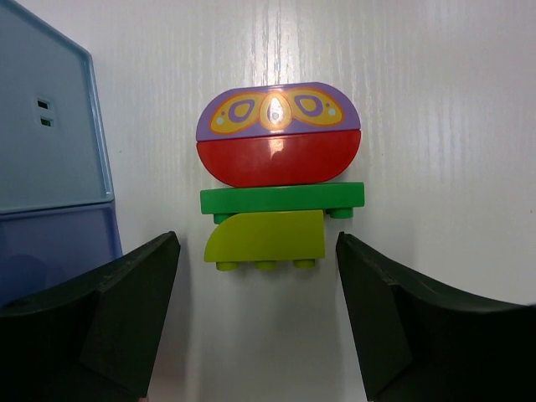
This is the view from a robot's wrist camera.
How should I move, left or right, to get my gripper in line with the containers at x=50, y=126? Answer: left
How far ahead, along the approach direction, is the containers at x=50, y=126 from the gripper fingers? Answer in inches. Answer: approx. 0.8 inches
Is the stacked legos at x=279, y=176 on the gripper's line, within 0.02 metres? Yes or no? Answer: no
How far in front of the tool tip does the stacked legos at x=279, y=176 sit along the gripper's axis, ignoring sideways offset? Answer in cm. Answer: approx. 0.6 centimetres
